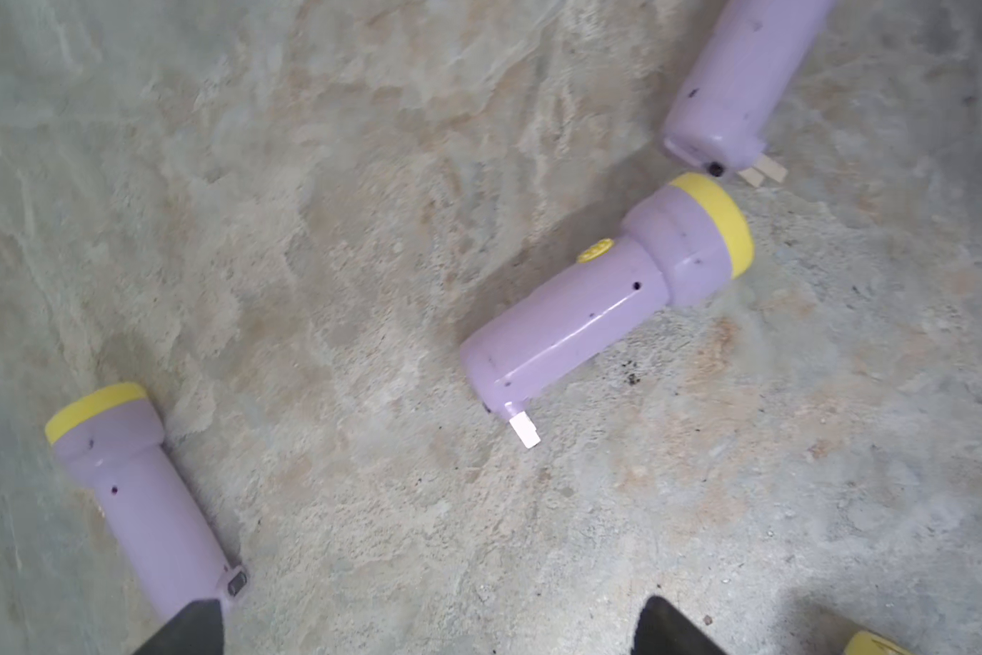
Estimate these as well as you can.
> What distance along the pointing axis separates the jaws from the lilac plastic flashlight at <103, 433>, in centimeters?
12.1 centimeters
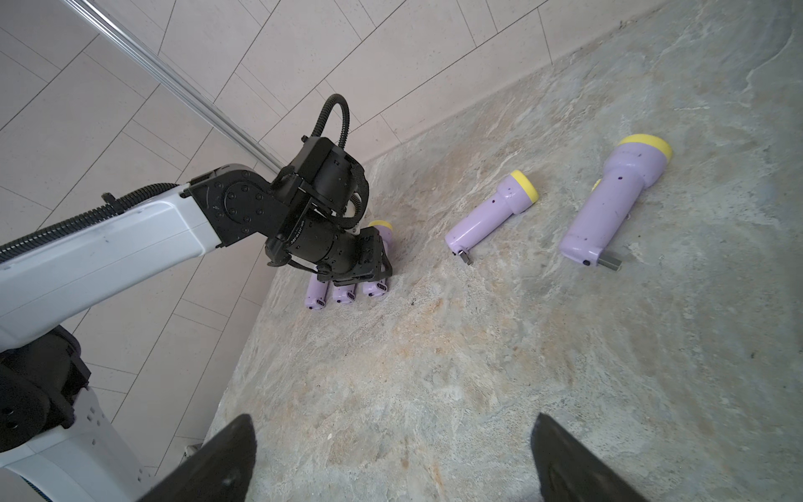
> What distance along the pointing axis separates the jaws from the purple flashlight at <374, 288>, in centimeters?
32.2 centimeters
